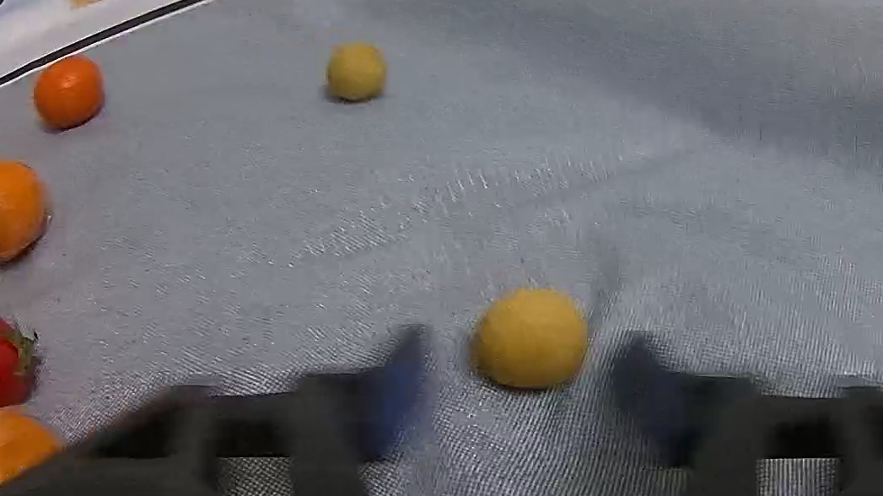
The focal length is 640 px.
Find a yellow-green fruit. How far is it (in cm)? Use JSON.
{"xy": [530, 338], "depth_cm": 15.0}
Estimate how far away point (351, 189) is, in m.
0.218
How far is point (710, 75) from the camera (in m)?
0.252
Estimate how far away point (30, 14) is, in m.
0.343
